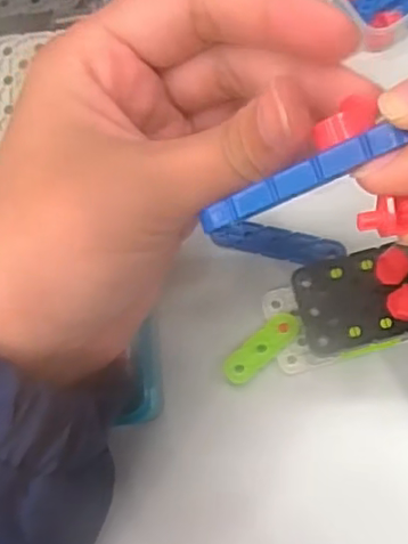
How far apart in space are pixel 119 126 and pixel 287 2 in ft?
0.173

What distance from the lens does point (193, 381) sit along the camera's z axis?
273mm

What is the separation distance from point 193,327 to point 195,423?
1.65 inches

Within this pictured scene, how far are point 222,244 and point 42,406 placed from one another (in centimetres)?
13.8

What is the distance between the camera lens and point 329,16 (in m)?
0.167

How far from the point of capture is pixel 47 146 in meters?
0.183

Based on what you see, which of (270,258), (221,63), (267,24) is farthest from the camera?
(270,258)

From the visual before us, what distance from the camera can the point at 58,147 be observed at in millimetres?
182

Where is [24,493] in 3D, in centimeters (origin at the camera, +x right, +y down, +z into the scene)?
(-5.2, 6.4, 18.1)

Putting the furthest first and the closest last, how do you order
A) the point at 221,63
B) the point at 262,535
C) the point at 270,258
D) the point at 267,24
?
the point at 270,258 > the point at 262,535 > the point at 221,63 > the point at 267,24

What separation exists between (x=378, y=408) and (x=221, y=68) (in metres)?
0.150

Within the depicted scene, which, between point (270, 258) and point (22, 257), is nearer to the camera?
point (22, 257)

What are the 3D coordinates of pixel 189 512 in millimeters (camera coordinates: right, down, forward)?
(-6, 101, 256)

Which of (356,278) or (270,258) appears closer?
(356,278)

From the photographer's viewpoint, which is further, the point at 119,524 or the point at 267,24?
the point at 119,524

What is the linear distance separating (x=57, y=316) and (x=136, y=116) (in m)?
0.061

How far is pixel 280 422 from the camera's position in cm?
26.6

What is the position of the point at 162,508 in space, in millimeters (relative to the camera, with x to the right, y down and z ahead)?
(-17, 99, 257)

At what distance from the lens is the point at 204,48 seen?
192 millimetres

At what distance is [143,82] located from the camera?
189 mm

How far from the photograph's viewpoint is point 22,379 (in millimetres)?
174

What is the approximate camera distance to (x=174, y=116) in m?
0.206

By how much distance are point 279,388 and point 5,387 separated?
13.1 centimetres
